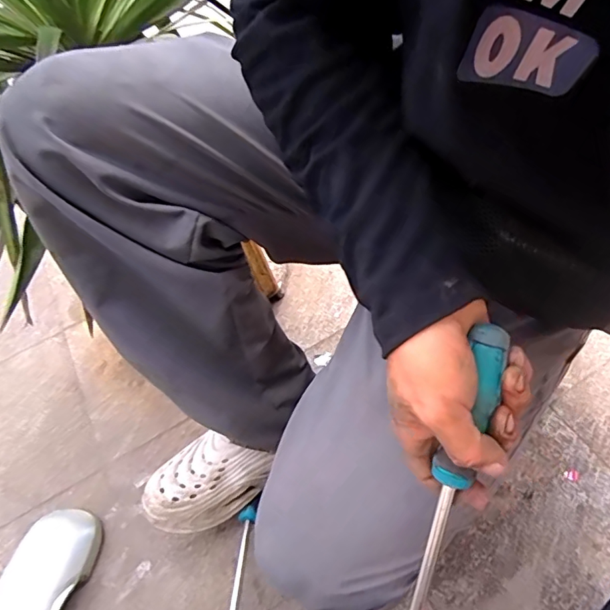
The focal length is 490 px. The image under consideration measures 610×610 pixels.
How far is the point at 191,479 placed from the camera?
64.0 centimetres

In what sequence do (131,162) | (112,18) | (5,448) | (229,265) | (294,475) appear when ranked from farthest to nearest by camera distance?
(5,448) → (112,18) → (229,265) → (294,475) → (131,162)

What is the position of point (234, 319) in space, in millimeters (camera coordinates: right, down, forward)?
(-69, 14, 510)

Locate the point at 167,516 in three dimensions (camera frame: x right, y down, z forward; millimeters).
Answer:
(-163, 256, 622)

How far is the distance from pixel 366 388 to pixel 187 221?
20.6 cm

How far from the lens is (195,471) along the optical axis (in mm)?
647

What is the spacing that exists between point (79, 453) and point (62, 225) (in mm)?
484

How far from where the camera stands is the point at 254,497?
2.147 ft

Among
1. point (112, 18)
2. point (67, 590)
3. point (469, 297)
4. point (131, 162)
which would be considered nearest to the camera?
point (469, 297)

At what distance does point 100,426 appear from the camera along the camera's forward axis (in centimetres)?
81.2

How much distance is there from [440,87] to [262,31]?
0.422 feet

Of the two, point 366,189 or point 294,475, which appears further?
point 294,475

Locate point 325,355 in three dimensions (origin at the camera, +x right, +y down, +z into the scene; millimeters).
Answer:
(38, 84, 820)

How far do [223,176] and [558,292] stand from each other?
0.968 feet

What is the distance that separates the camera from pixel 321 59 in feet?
0.977

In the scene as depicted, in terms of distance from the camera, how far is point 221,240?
0.457 m

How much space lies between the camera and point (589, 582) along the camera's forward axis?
558mm

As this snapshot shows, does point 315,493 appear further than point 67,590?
No

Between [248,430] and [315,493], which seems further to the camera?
[248,430]

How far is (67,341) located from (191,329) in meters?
0.513

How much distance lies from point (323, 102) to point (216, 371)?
1.096 ft

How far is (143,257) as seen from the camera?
17.75 inches

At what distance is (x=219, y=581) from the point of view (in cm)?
64.6
